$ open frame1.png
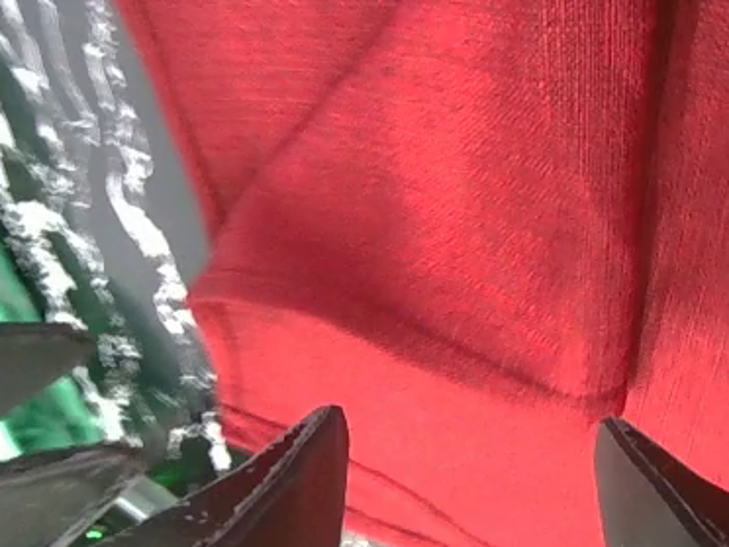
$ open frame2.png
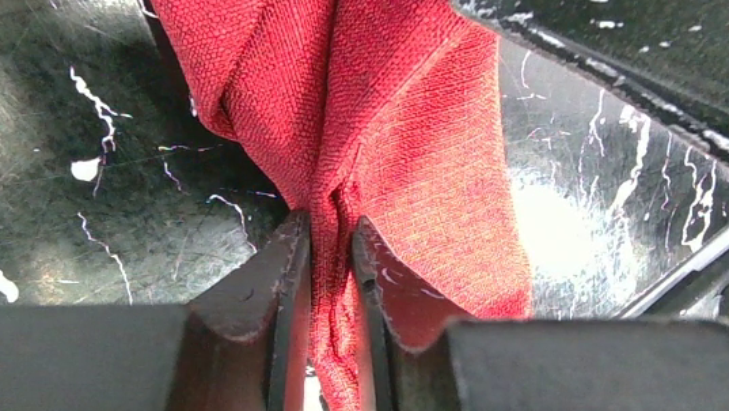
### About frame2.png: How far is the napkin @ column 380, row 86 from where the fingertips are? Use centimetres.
Roughly 5.0 cm.

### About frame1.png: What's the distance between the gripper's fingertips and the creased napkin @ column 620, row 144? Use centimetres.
Roughly 6.4 cm.

